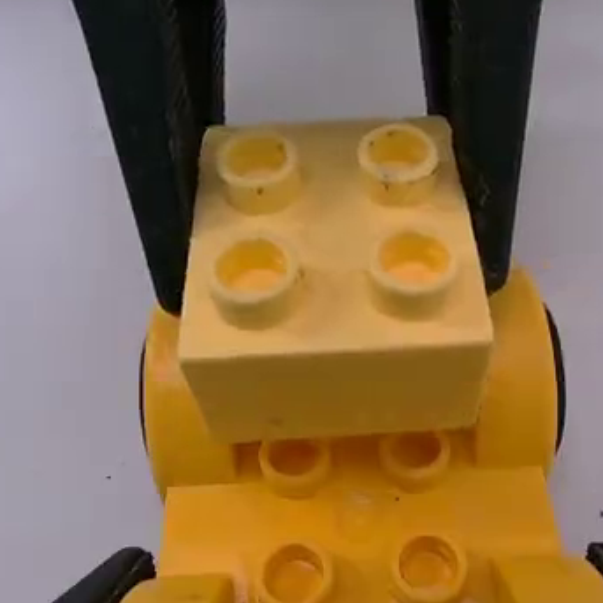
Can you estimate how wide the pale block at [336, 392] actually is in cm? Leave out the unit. 3.2
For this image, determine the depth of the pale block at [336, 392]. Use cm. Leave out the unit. 7.5
